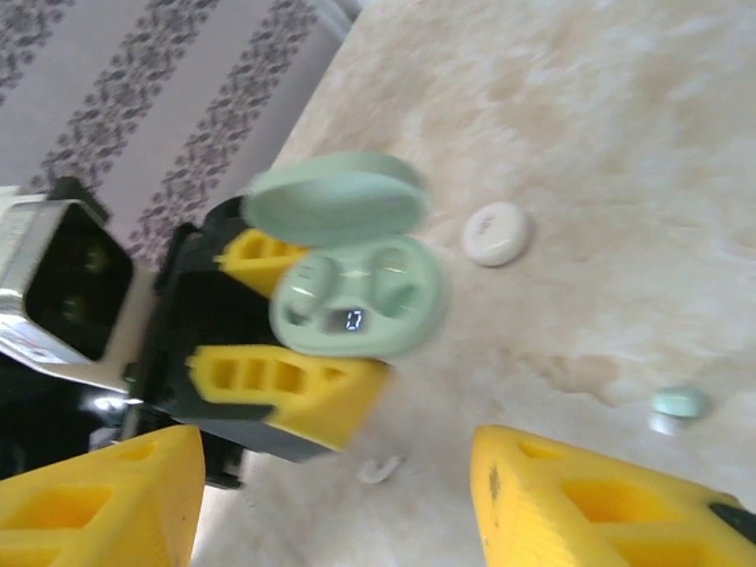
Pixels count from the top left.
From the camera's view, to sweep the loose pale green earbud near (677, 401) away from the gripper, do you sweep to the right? yes
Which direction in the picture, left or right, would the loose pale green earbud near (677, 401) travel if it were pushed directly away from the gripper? right
